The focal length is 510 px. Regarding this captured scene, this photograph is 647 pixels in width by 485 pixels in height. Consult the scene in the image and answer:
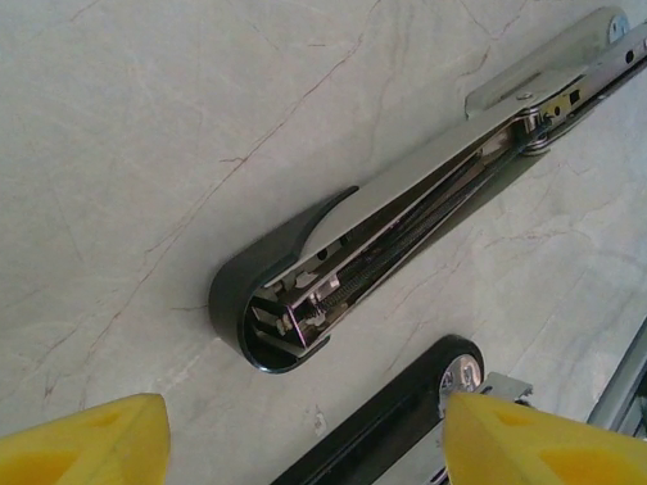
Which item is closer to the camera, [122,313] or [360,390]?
[122,313]

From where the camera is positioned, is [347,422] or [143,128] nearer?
[143,128]

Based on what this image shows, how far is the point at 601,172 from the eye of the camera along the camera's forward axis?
29.9 centimetres

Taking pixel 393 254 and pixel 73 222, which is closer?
pixel 73 222

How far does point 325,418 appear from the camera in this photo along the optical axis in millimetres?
174

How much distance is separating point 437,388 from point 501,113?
10.7cm

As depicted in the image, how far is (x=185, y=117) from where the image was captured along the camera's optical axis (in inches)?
5.10

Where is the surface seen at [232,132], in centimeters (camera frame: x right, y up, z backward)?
(-2.5, 3.1, -13.9)

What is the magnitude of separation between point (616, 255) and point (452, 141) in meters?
0.21

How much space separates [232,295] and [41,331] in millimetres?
44

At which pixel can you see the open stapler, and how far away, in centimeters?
(412, 216), 15.5 centimeters

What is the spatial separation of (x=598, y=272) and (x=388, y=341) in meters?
0.19

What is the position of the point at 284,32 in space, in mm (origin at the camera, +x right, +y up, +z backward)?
(-12, 62, -147)

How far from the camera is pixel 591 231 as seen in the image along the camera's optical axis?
0.30 m

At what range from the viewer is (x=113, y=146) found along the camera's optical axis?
118mm

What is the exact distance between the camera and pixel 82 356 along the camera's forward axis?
0.12 meters

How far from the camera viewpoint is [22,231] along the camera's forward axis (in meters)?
0.11

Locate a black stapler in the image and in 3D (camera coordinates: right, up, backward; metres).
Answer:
(374,435), at (0.018, -0.068, -0.179)

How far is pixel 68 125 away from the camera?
111 mm
